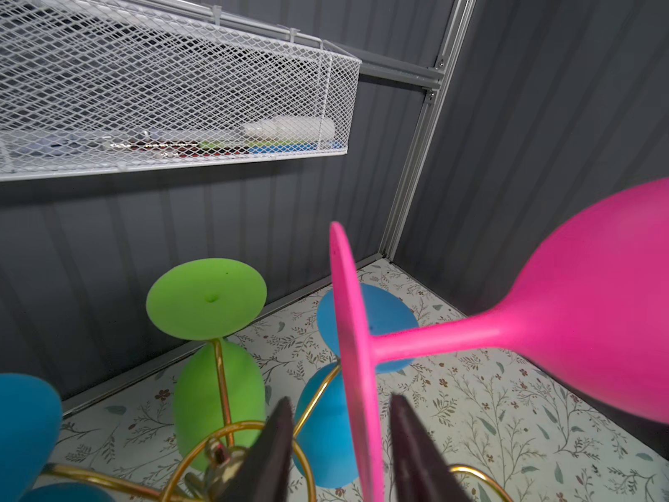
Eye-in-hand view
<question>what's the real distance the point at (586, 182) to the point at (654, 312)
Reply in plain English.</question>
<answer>In the real scene, the point at (586, 182) and the point at (654, 312) are separated by 59.8 centimeters, point to point.</answer>
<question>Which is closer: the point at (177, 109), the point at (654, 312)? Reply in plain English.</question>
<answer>In the comparison between the point at (177, 109) and the point at (654, 312), the closer to the camera is the point at (654, 312).</answer>
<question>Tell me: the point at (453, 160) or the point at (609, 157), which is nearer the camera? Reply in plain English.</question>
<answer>Between the point at (609, 157) and the point at (453, 160), the nearer to the camera turns out to be the point at (609, 157).</answer>
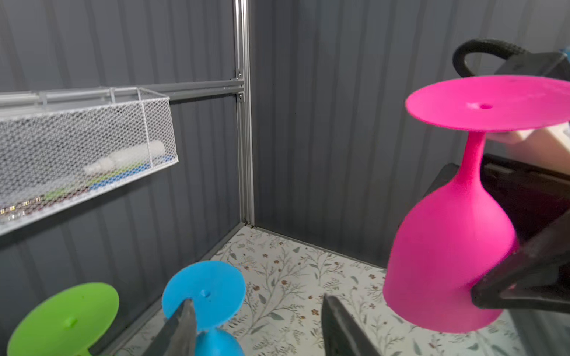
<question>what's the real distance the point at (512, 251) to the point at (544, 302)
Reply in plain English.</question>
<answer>In the real scene, the point at (512, 251) and the point at (544, 302) are separated by 3.4 centimeters, point to point.</answer>
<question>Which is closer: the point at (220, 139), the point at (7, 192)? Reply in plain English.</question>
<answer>In the comparison between the point at (220, 139) and the point at (7, 192), the closer to the camera is the point at (7, 192).</answer>
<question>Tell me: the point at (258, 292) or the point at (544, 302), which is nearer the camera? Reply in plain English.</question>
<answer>Between the point at (544, 302) and the point at (258, 292), the nearer to the camera turns out to be the point at (544, 302).</answer>
